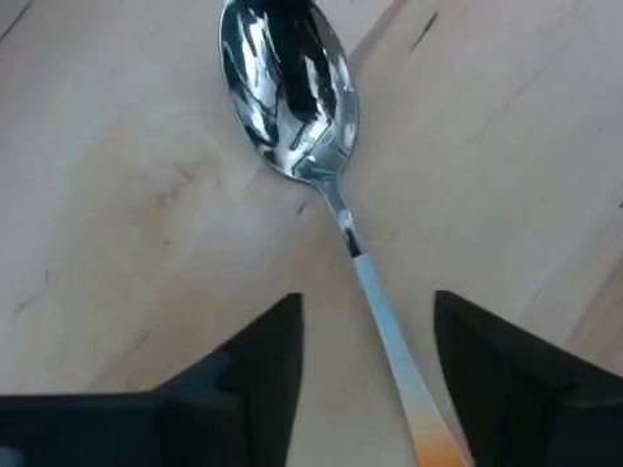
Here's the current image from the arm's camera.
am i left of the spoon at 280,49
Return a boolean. False
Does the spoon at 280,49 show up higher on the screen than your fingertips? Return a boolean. True.
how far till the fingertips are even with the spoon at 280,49 To be level with the spoon at 280,49, the gripper must still advance 0.9 inches.
